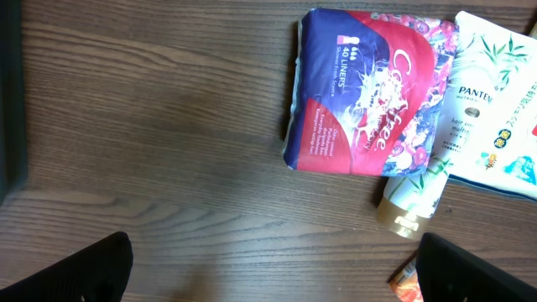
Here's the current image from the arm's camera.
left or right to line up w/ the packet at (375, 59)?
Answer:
Right
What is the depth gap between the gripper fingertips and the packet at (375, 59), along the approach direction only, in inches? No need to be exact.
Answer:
6 in
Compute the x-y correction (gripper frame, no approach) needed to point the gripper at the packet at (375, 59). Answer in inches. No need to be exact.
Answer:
Right 3 in, up 2 in
